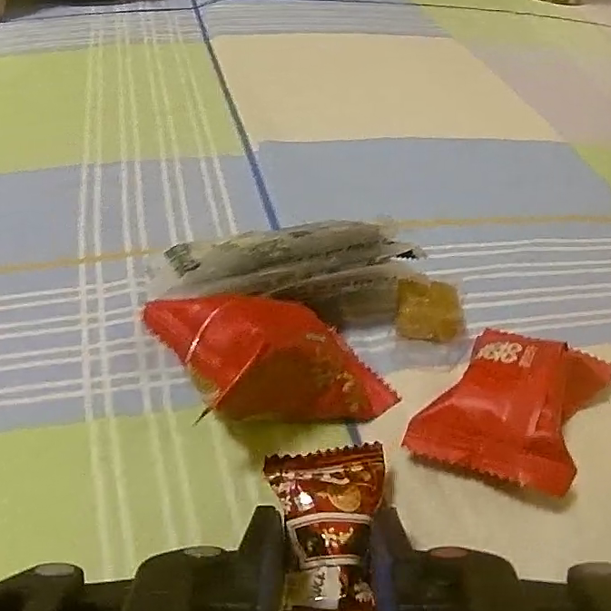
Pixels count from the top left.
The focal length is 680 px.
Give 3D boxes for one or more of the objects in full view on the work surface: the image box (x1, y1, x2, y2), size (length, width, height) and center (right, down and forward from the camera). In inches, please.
red wrapped candy: [143, 295, 399, 421], [2.8, 1.2, 1.3], [-0.3, 0.8, 7.3] in

